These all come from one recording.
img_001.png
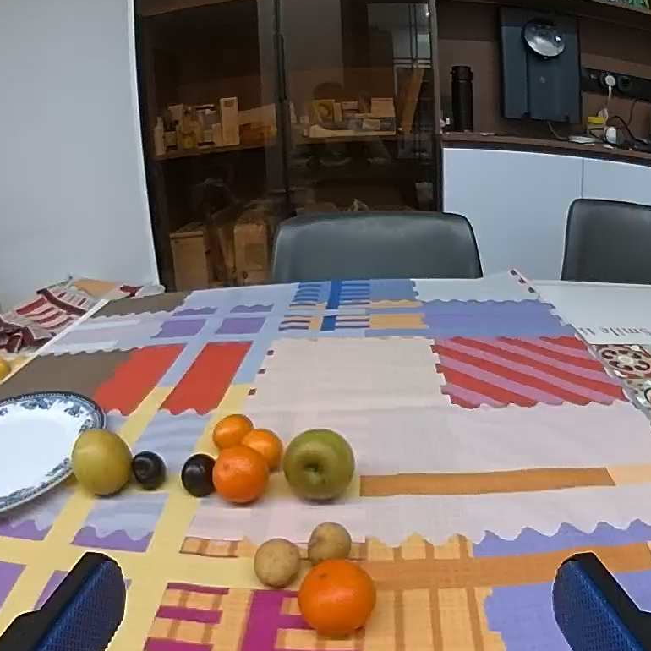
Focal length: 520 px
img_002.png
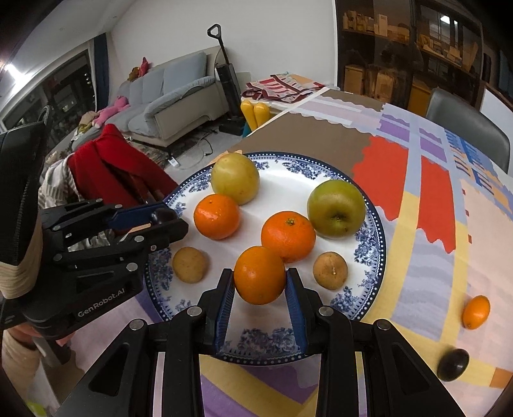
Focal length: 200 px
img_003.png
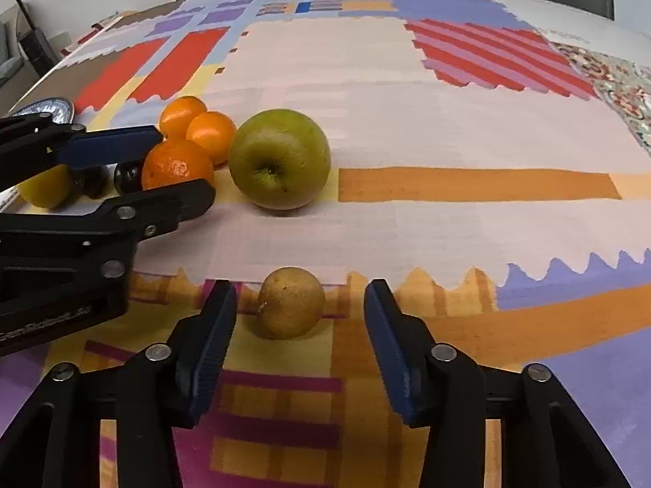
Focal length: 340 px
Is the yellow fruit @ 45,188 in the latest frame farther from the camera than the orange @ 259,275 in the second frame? Yep.
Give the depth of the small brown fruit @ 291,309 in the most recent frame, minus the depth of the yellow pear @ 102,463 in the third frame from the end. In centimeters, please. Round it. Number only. -24
